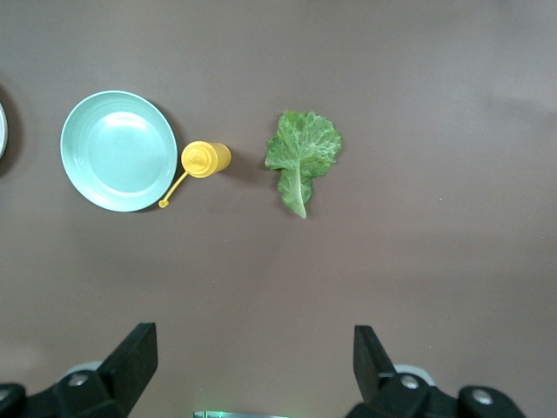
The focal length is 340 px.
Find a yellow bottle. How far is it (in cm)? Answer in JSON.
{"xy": [204, 158], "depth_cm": 43.0}
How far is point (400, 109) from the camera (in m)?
0.55
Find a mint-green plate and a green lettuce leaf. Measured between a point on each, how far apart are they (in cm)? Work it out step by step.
Mint-green plate: at (118, 150), depth ≈ 57.9 cm
Green lettuce leaf: at (306, 143), depth ≈ 55.2 cm
Gap across the image ≈ 32.2 cm
Depth gap = 57.9 - 55.2 = 2.7 cm
Total distance = √(gap across the image² + depth gap²) = √(32.2² + 2.7²) = 32.3 cm
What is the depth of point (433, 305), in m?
0.61
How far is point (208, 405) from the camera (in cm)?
67.4
